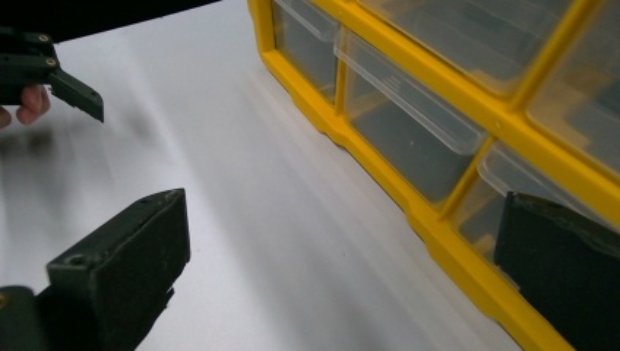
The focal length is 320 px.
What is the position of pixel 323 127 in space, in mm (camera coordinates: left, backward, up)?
(-13, -285, 42)

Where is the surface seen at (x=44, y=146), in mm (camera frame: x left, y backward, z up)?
(253, -301, 27)

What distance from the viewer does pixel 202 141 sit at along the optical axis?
30.0cm

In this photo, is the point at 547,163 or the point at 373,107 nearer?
the point at 547,163

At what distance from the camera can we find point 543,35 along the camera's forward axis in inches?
4.67

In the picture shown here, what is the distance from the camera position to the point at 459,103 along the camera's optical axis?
0.15m

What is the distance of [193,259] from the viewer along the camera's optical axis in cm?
23.0

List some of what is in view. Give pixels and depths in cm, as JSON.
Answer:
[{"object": "drawer fronts", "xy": [410, 88], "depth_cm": 17.8}]

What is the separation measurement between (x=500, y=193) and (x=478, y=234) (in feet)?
0.14

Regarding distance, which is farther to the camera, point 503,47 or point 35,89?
point 35,89

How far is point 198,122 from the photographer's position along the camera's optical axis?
12.39 inches

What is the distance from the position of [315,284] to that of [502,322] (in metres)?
0.12

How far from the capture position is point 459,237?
207mm

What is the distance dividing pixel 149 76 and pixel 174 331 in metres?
0.28

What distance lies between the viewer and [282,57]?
32.7 cm

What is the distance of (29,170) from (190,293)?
7.97 inches

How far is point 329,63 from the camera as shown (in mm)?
253
